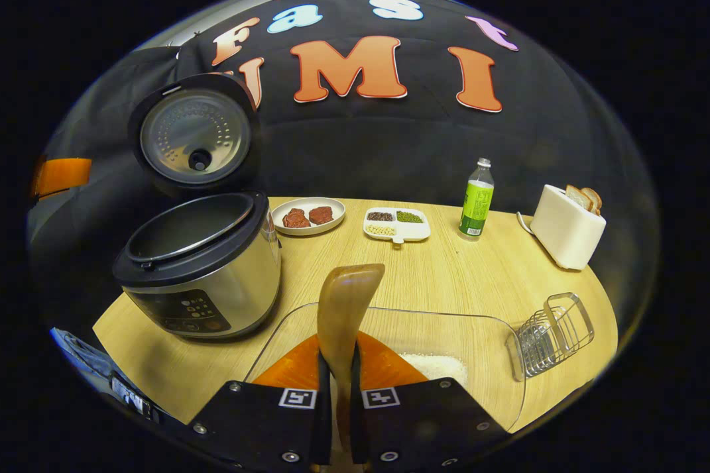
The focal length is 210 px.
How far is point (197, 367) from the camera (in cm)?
19.0
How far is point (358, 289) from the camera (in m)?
0.085
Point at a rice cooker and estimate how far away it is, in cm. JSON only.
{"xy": [195, 269], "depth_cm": 16.0}
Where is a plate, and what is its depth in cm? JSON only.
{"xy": [410, 232], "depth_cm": 45.1}
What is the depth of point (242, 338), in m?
0.244
